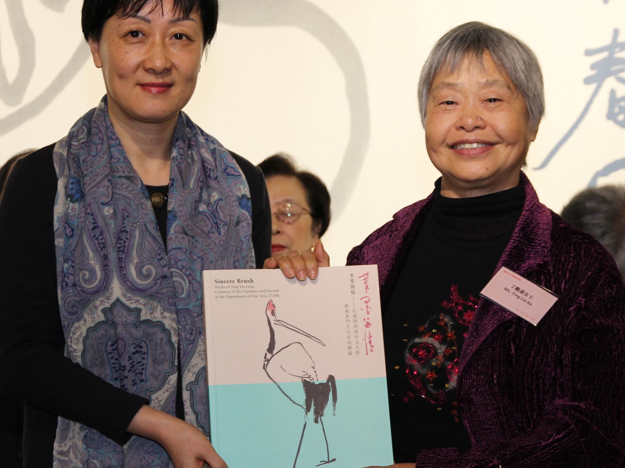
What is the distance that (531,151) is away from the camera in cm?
349

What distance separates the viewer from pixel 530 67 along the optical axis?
4.87 ft

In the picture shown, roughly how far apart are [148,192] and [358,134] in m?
2.10

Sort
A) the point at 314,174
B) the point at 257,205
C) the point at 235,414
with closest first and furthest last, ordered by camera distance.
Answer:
the point at 235,414
the point at 257,205
the point at 314,174

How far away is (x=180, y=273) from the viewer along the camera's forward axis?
149cm

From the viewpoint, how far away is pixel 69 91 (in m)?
3.60

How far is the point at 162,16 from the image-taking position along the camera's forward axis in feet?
4.83

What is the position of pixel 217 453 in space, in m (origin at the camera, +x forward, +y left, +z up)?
(1.36, 0.16, -0.38)

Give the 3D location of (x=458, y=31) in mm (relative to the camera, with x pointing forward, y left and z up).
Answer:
(1522, -281, 391)

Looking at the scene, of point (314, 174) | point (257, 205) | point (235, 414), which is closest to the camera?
point (235, 414)

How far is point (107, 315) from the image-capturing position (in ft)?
4.72

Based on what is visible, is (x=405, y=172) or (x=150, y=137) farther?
(x=405, y=172)

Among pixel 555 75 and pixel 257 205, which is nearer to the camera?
pixel 257 205

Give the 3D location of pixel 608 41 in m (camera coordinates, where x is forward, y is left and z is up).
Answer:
(3.48, -1.31, 0.85)

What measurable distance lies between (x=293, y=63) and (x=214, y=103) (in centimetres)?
40

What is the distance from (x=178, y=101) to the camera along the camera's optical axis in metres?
1.50

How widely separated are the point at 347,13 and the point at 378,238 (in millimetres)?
2124

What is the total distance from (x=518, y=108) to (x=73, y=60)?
264 centimetres

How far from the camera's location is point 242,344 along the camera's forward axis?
1.41 metres

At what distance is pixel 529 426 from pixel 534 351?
13 centimetres

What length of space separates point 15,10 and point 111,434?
9.21 ft

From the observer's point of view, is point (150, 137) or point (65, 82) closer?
point (150, 137)

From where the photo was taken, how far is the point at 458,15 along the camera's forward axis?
3.53m
